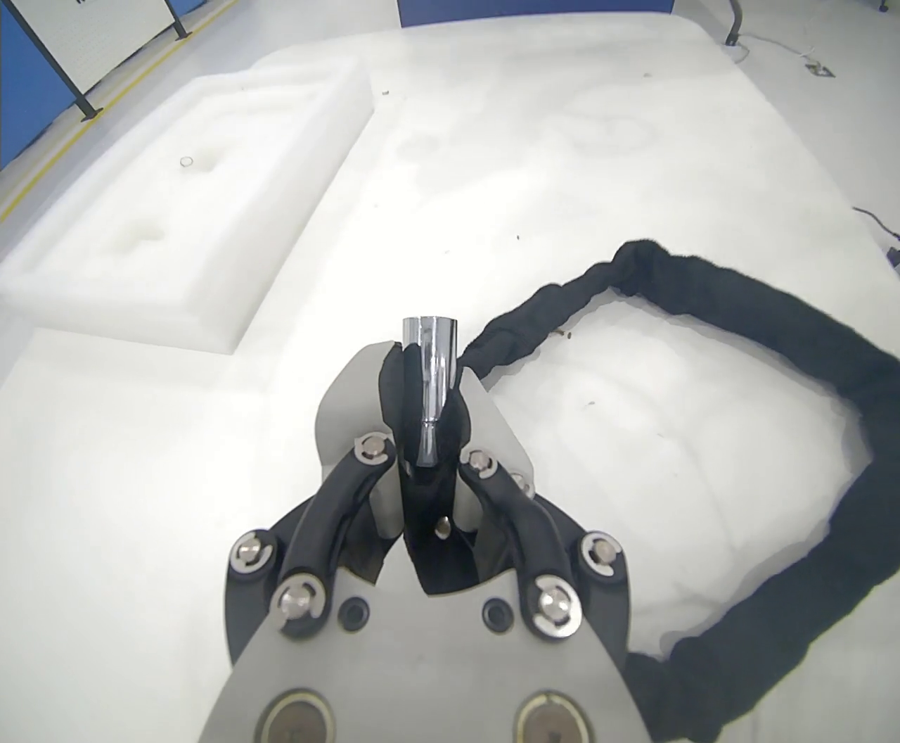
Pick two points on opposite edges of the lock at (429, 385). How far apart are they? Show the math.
True size ≈ 5.0 cm
Edges: (429, 316), (429, 466)
Size in pixels = 466 − 316 = 150 px
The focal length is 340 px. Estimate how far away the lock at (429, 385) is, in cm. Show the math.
Depth = focal length × true size / size in pixels = 340 × 5.0 / 150 = 11.3 cm
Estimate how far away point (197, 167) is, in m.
0.264
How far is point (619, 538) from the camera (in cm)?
13.0
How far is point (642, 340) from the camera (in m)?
0.170
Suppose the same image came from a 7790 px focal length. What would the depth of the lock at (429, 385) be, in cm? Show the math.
Depth = focal length × true size / size in pixels = 7790 × 5.0 / 150 = 259.7 cm
